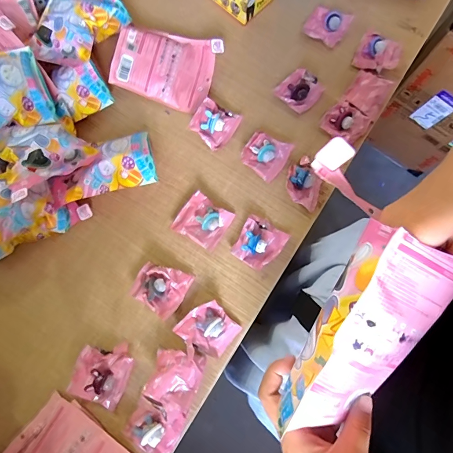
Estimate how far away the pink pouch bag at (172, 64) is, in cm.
58.2
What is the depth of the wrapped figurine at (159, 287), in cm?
51.1
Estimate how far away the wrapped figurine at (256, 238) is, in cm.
53.1
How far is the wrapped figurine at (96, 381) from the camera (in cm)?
48.1
